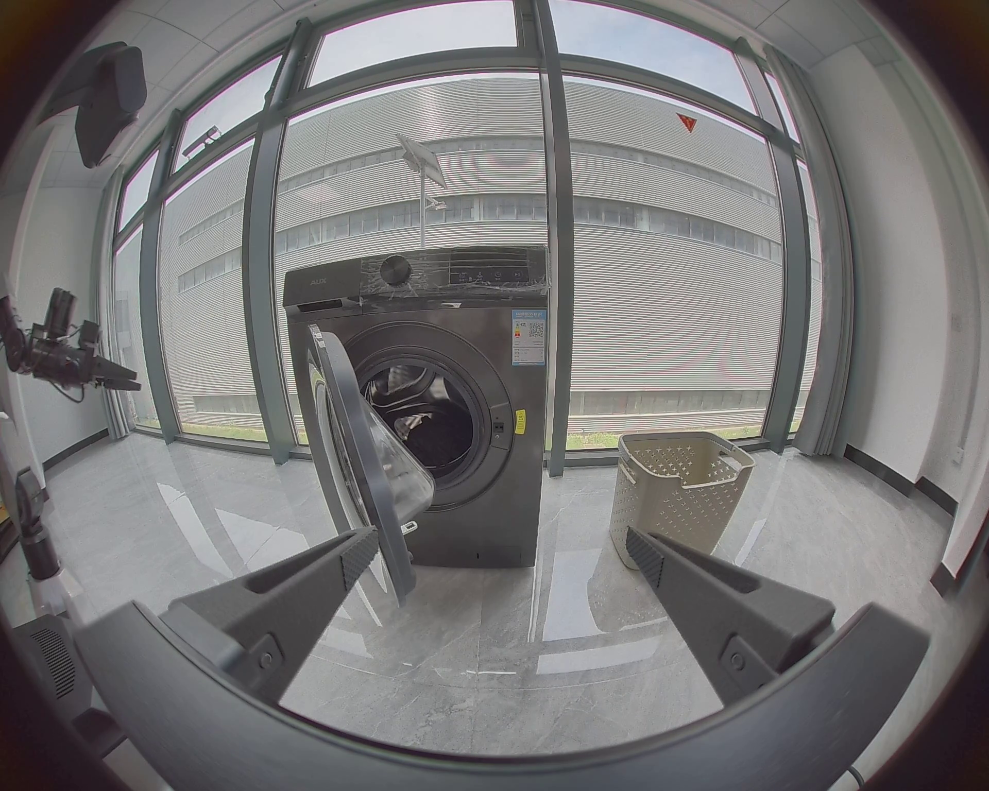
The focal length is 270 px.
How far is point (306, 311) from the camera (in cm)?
49.7
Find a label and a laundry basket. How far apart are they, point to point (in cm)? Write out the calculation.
Label: at (527, 322), depth: about 50.1 cm
Laundry basket: at (681, 482), depth: about 54.1 cm
Difference across the image: about 51.7 cm
Depth difference = 54.1 - 50.1 = 4.0 cm
Straight-line distance = sqrt(difference across the image^2 + depth difference^2) = sqrt(51.7^2 + 4.0^2) = 51.9 cm
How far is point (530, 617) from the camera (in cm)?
54.3
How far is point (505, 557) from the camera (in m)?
0.672
